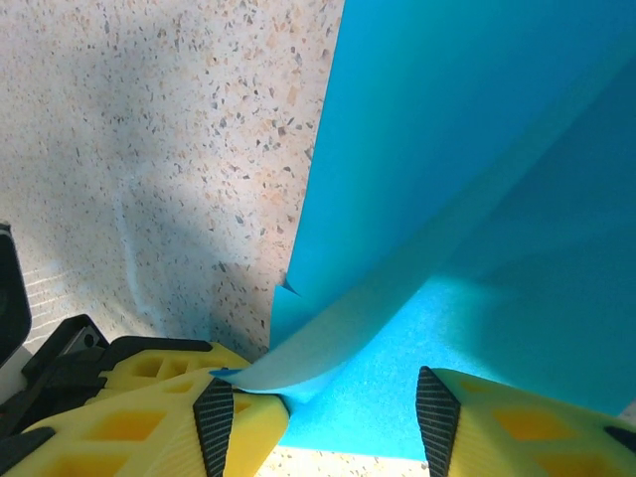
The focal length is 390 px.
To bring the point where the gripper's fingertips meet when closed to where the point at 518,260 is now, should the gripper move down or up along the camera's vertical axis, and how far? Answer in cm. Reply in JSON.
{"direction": "up", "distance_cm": 3.1}

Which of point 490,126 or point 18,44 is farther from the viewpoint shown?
point 18,44

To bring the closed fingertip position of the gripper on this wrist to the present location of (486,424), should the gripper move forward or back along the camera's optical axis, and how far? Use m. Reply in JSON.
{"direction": "back", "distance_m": 0.030}

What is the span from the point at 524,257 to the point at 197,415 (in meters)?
0.074

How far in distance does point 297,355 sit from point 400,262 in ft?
0.177

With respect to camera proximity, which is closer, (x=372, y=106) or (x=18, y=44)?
(x=372, y=106)

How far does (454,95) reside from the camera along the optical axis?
0.085 m

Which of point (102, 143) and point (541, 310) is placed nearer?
point (541, 310)

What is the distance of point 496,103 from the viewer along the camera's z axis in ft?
0.264

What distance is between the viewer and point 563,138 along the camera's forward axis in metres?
0.074

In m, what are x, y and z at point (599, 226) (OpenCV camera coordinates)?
(0.054, -0.003, 0.075)

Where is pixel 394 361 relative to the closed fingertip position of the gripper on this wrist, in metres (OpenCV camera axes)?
(0.021, 0.001, 0.022)

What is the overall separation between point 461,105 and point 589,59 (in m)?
0.024

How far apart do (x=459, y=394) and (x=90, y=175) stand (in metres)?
0.230

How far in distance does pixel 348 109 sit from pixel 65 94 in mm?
197

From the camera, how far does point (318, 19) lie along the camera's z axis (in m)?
0.102

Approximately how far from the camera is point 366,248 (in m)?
0.111

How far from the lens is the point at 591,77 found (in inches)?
2.74

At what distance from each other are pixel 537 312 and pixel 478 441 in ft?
0.126

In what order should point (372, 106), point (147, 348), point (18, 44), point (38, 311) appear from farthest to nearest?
1. point (38, 311)
2. point (18, 44)
3. point (147, 348)
4. point (372, 106)

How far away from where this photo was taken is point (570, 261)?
3.12 inches

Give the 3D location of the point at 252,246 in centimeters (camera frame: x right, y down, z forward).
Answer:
(-2.5, 0.2, 14.6)

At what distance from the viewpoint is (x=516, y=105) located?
7.8 centimetres

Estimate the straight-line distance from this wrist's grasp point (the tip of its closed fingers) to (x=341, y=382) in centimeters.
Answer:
4.1

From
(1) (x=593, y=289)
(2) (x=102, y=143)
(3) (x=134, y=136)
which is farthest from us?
(2) (x=102, y=143)

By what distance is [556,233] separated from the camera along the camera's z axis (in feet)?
0.261

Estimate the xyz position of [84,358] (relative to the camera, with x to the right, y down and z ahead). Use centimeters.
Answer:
(-9.0, 4.5, 14.9)
